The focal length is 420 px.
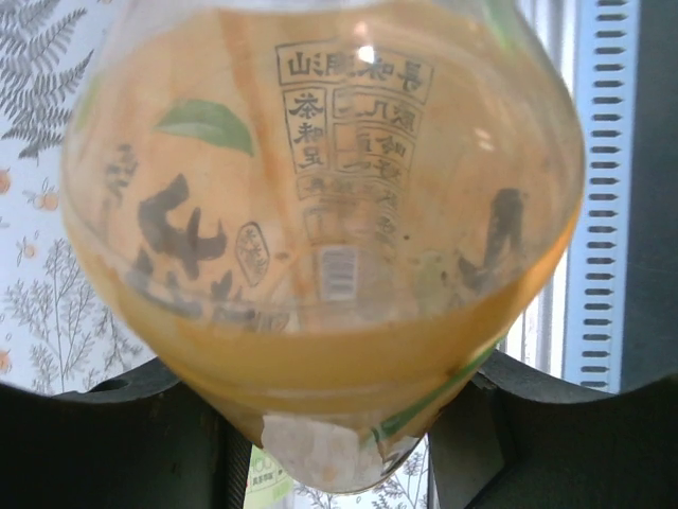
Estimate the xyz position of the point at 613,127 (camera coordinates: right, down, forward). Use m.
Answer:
(0.194, -0.088, 0.285)

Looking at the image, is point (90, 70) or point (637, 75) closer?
point (637, 75)

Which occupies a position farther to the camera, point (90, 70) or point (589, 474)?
point (90, 70)

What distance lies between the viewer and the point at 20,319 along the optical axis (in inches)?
12.60

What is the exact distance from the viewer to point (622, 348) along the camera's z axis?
29.4cm

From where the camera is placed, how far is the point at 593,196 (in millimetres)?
289

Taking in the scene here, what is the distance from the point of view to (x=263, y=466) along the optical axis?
0.260m

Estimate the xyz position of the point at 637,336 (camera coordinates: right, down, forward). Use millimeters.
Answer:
(216, 58, 293)

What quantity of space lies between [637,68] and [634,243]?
4.73 inches

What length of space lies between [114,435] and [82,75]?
1.105 ft

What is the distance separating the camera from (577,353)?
29.6 cm

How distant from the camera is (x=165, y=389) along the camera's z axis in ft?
0.230

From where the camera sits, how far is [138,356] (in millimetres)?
316

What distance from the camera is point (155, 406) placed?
0.065 m

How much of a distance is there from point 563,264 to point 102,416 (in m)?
0.308

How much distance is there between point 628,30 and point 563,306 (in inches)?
7.66

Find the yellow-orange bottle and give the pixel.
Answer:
(318, 212)

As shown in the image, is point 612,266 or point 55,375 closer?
point 612,266
